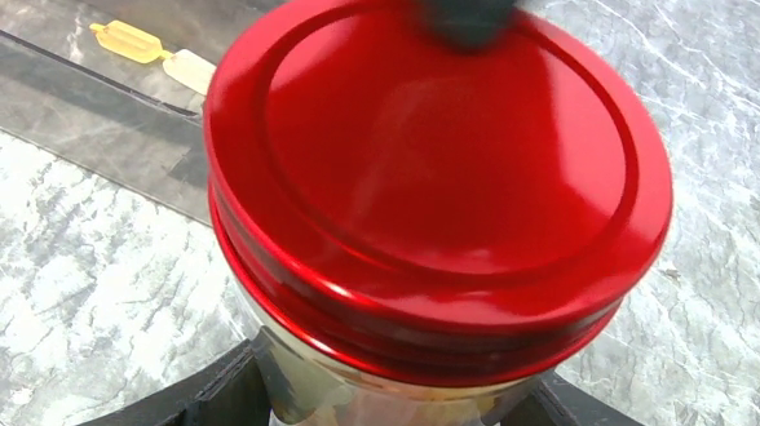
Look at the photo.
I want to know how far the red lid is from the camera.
61 mm
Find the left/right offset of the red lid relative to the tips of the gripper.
Right 10 mm
